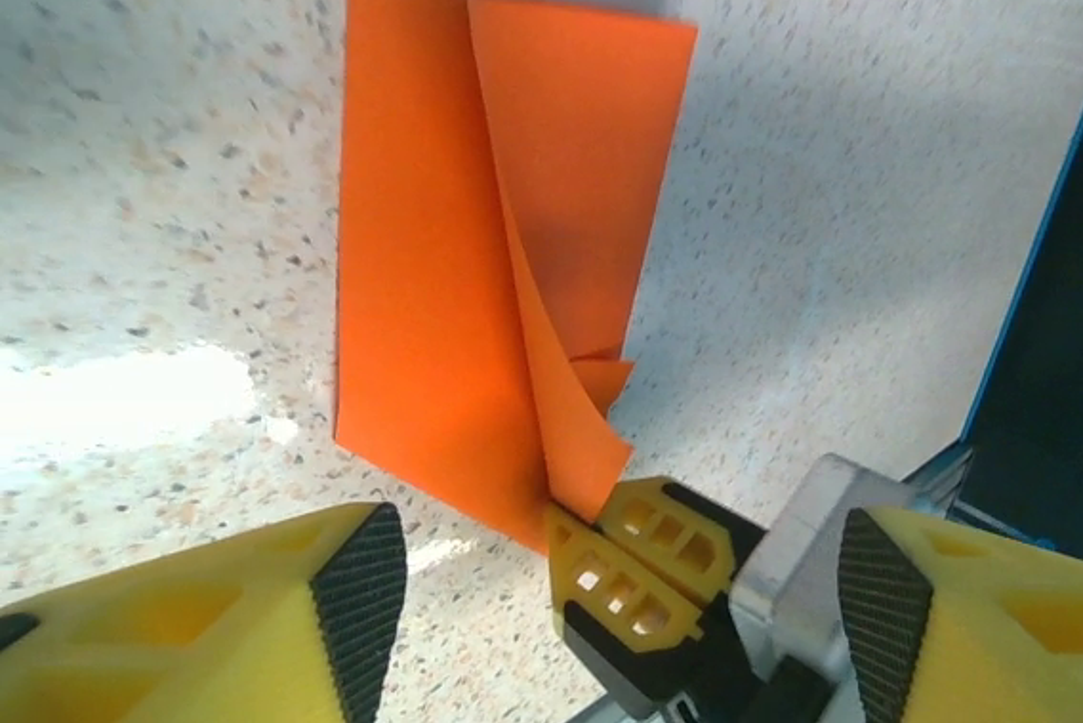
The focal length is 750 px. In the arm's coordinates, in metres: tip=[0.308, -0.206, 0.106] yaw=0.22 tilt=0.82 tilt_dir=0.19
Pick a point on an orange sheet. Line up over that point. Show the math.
Orange sheet: pixel (510, 121)
Spot straight below the gripper: (275, 281)
Error right in the image ≈ 0.062 m
Error up in the image ≈ 0.021 m
Image right, in the arm's axes = (cos(yaw), sin(yaw)) = (cos(0.22), sin(0.22)) = (0.976, 0.218)
Image up, in the arm's axes = (-sin(yaw), cos(yaw)) = (-0.218, 0.976)
Move = error right × image right + error up × image up = 0.062 × (0.976, 0.218) + 0.021 × (-0.218, 0.976) = (0.056, 0.034) m
Goal = tip + move = (0.308, -0.206) + (0.056, 0.034) = (0.364, -0.172) m
Length of the move = √(0.056² + 0.034²) = 0.066 m
Already lined up (within 0.02 m)? 0.066 ≥ 0.02, so no
